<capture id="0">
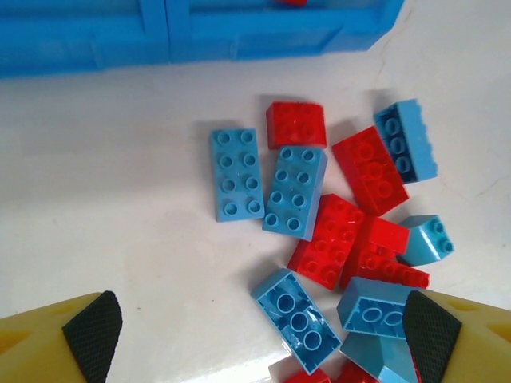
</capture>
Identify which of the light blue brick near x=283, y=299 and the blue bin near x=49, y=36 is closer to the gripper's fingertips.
The light blue brick
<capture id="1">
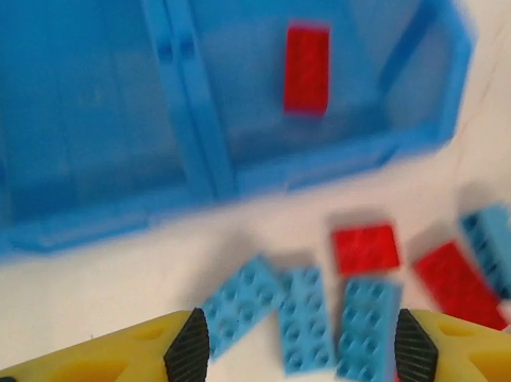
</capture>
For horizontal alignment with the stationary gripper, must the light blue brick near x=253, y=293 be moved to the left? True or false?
False
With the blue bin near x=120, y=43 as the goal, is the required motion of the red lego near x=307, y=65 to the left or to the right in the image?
Left
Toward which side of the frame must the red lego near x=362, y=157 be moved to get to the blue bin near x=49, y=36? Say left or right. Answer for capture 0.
Left
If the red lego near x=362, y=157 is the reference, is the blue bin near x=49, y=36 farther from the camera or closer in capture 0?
Closer
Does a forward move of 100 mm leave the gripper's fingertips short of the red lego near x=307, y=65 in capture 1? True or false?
True
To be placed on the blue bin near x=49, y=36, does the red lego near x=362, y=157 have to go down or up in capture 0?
Up
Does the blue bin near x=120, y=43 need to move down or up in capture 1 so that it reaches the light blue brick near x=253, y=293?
Down
